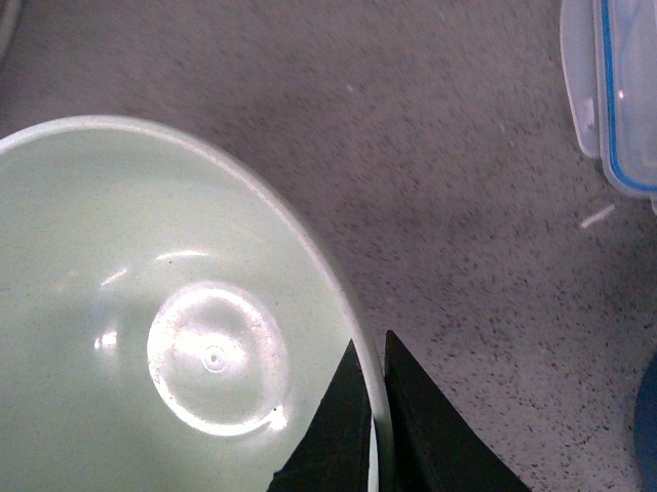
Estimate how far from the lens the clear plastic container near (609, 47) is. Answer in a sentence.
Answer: The clear plastic container near (609, 47) has a depth from the camera of 232 mm.
